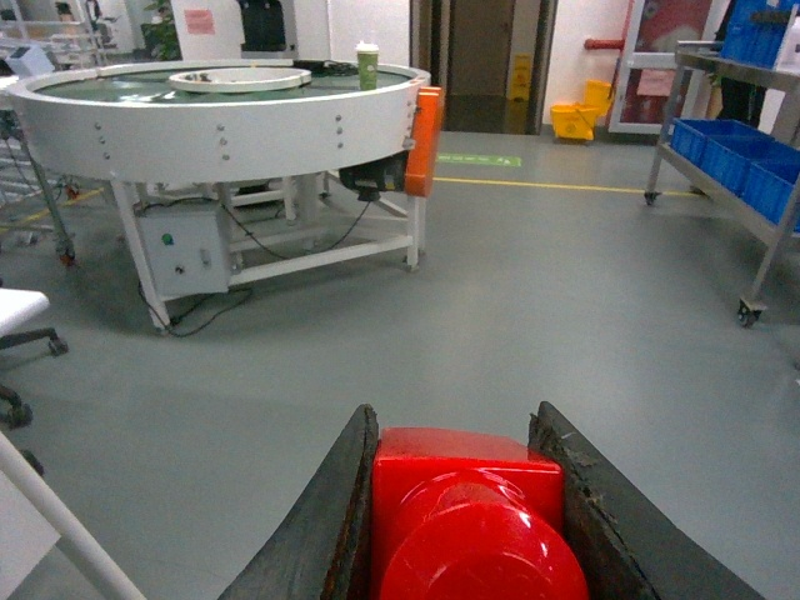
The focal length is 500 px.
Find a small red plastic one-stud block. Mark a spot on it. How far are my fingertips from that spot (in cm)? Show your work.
Where the fingertips would meet: pixel (451, 425), depth ≈ 10.1 cm
Small red plastic one-stud block: pixel (468, 505), depth ≈ 6.8 cm
Forward = object depth - fingertip depth = 6.8 - 10.1 = -3.3 cm
Right of the fingertips ≈ -0.1 cm
Down from the fingertips ≈ 0.3 cm
Straight-line distance = √(forward² + right² + down²) = √((-3.3)² + (-0.1)² + 0.3²) = 3.3 cm
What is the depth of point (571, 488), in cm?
8.1
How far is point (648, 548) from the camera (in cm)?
6.6
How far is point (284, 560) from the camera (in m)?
0.062
